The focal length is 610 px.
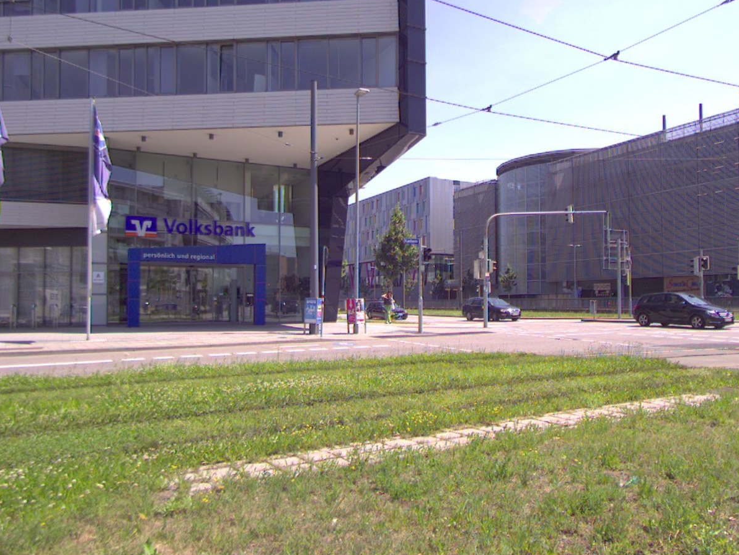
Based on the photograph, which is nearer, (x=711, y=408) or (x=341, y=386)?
(x=711, y=408)

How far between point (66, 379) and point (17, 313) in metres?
23.8

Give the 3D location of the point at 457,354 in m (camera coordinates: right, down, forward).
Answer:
(2.05, 1.72, 14.10)

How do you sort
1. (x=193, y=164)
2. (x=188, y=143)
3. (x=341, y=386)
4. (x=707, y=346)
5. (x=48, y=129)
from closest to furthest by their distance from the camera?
(x=341, y=386), (x=707, y=346), (x=48, y=129), (x=188, y=143), (x=193, y=164)

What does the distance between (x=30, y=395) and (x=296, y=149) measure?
23.5 m

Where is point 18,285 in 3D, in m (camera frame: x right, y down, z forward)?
(-17.25, 0.40, 30.61)

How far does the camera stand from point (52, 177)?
29.5 meters

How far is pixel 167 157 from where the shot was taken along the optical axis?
1244 inches

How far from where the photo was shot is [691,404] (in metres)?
7.32

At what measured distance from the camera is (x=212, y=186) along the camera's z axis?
3255 centimetres

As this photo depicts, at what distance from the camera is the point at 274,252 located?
38.7 m

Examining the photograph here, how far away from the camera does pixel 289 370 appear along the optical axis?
1114 cm

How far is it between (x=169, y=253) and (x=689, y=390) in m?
24.6

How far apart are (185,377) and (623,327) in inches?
751

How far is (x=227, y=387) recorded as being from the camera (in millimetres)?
8353

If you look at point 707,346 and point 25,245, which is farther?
point 25,245

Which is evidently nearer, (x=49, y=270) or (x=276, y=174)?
(x=49, y=270)

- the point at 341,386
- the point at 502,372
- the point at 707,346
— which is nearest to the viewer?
the point at 341,386

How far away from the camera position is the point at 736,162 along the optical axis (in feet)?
234

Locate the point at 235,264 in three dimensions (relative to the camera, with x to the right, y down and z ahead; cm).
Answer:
(-812, -72, 3725)

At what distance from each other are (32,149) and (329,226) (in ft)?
47.3

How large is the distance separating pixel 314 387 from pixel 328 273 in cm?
2395

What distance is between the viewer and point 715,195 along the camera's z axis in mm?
73187
